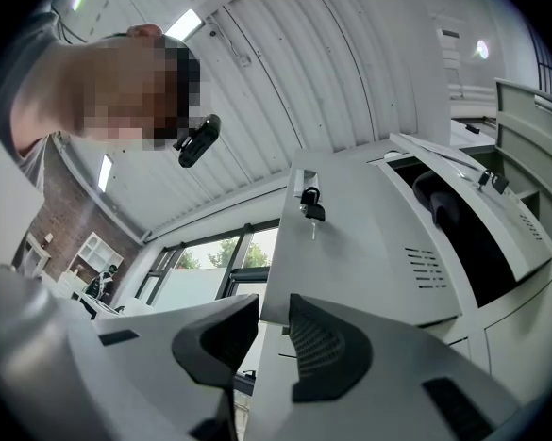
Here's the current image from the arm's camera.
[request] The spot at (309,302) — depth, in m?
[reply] 0.086 m
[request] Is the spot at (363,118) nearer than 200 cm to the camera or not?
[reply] yes
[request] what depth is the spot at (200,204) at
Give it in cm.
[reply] 215.2 cm
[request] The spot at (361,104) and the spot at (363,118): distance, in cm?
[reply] 13.2 cm
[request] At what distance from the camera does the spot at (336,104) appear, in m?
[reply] 1.016 m
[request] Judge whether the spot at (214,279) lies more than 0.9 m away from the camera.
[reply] yes
